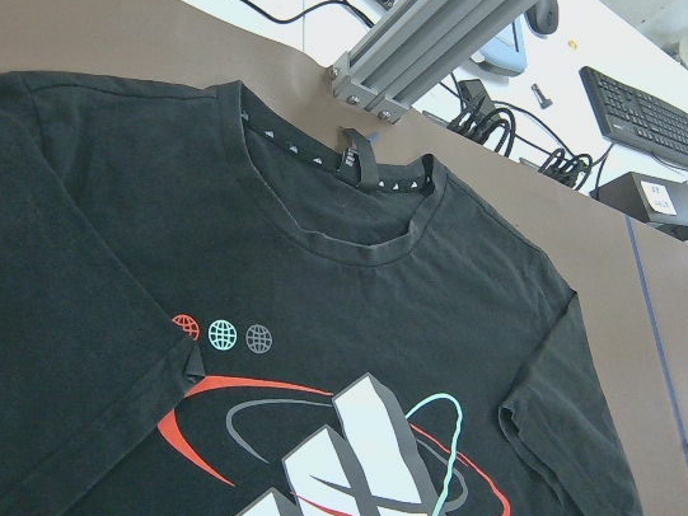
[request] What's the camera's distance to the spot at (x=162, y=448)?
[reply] From where the picture was taken, the spot at (x=162, y=448) is about 297mm away.
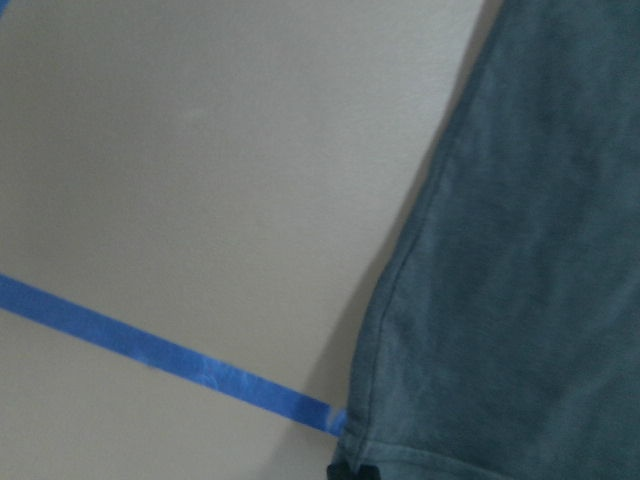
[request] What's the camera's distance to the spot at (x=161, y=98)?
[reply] From where the picture was taken, the spot at (x=161, y=98) is about 154mm away.
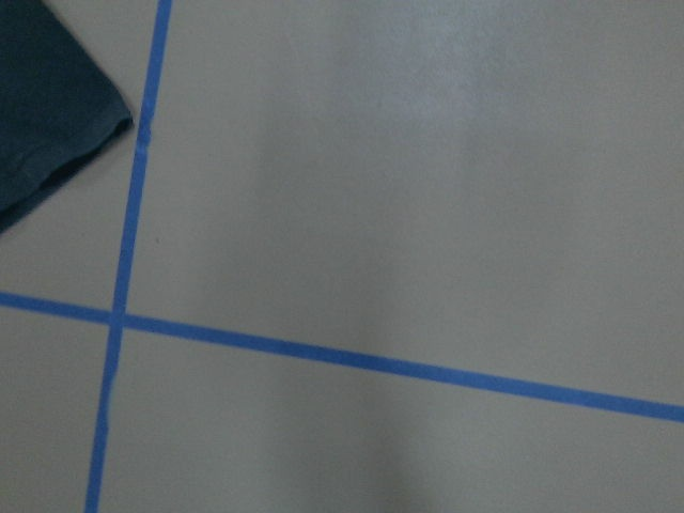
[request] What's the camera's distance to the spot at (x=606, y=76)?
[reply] From where the picture was taken, the spot at (x=606, y=76) is about 311mm away.
